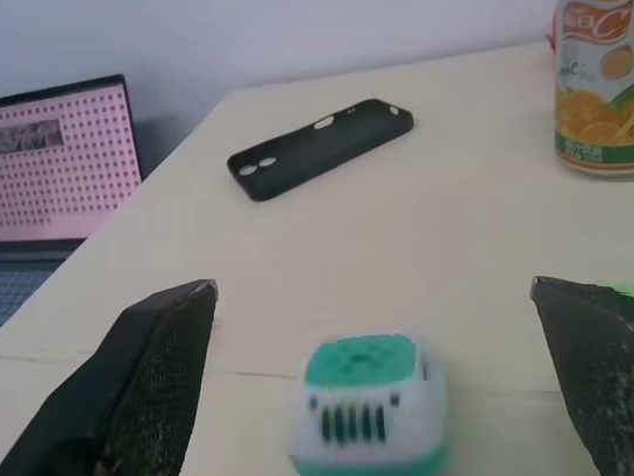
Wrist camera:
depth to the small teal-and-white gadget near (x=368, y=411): 5.6 in
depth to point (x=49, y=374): 10.0 in
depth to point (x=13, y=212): 28.4 in
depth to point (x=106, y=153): 24.7 in
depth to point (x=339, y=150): 14.2 in
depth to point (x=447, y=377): 6.7 in
